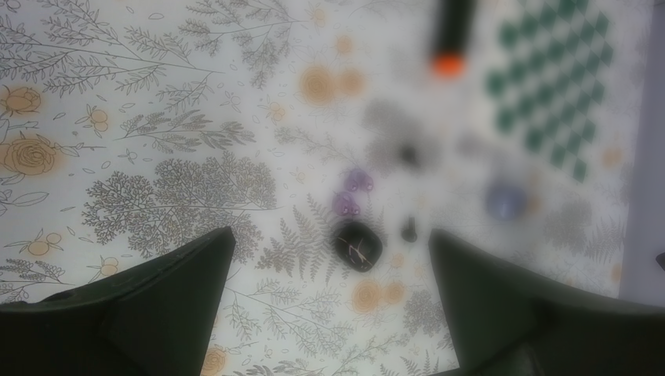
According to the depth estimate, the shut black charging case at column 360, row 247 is 0.35m from the camera.
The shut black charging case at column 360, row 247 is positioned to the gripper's right.
